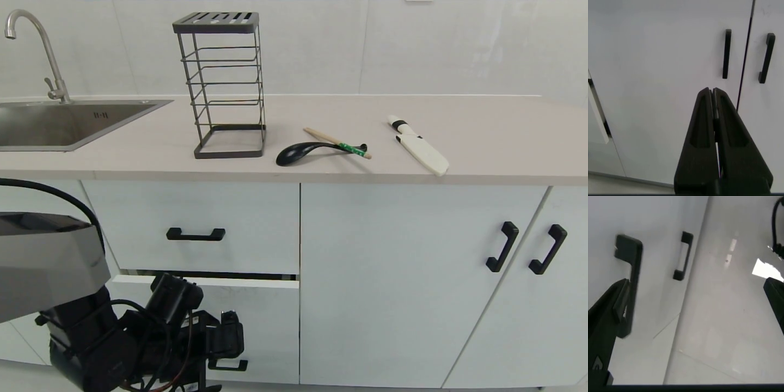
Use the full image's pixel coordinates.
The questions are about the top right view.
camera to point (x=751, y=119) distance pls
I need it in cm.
49.3 cm
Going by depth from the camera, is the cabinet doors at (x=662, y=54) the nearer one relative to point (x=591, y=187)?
yes
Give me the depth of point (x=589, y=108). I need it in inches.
22.3 in
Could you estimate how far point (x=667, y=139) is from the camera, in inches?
23.2 in
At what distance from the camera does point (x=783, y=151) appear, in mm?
540 mm
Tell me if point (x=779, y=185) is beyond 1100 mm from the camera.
no
